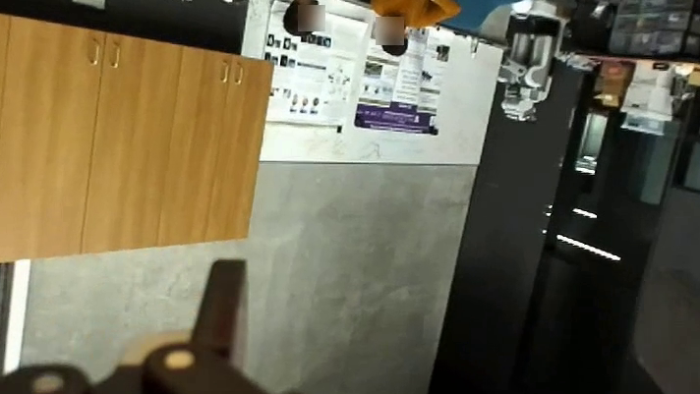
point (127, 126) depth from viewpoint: 3.35 metres
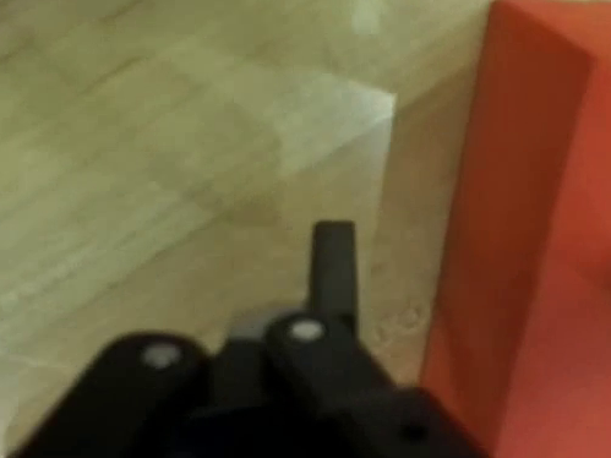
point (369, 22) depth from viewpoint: 0.16 metres
